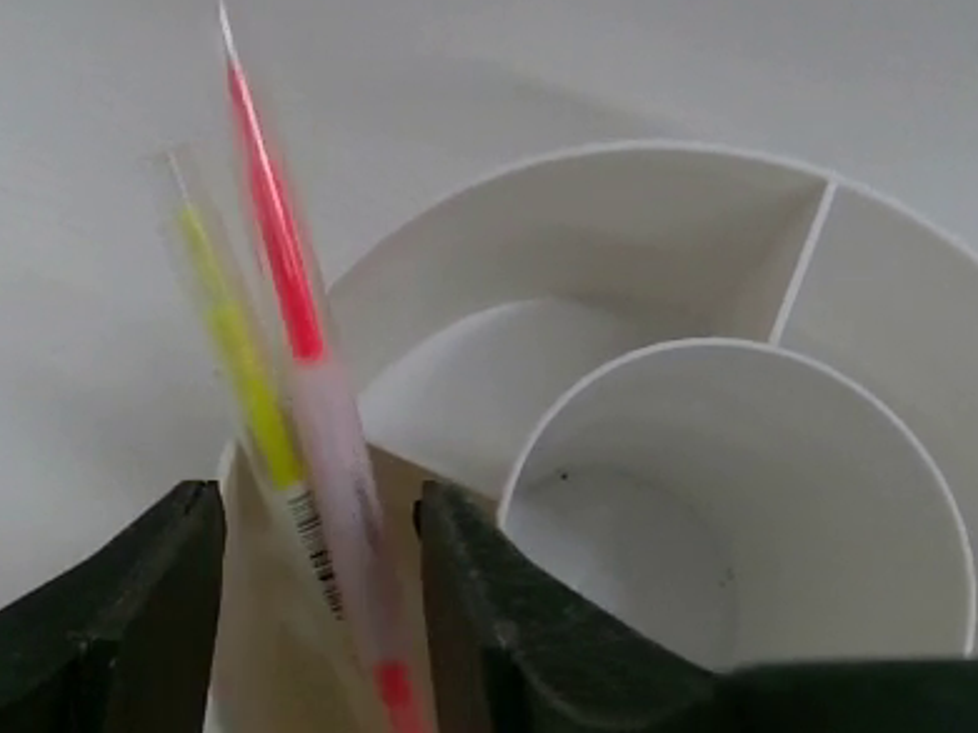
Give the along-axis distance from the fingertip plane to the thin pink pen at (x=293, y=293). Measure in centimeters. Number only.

2.1

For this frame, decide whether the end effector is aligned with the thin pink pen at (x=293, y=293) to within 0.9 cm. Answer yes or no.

No

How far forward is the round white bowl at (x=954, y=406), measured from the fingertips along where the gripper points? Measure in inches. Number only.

0.9

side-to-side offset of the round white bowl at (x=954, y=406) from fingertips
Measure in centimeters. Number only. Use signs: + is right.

10.9

